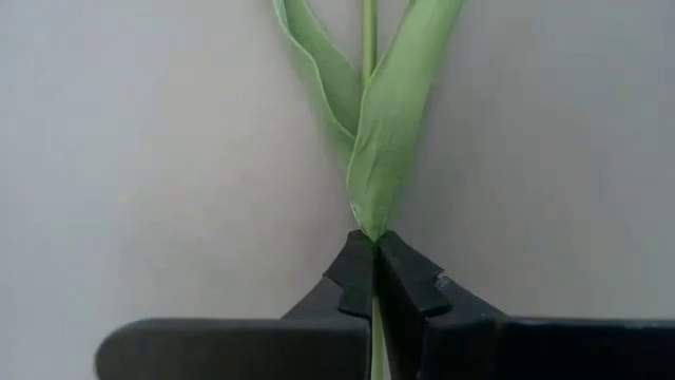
Camera-to-point (x=166, y=282) range? The range from the camera to point (x=166, y=282) is 11.7 cm.
How far is point (x=263, y=349) from me, looking through this camera? In this image, the depth of point (x=263, y=349) is roughly 3.5 cm.
Measured from the camera, is point (x=449, y=359) farther than point (x=429, y=20)? (yes/no) No
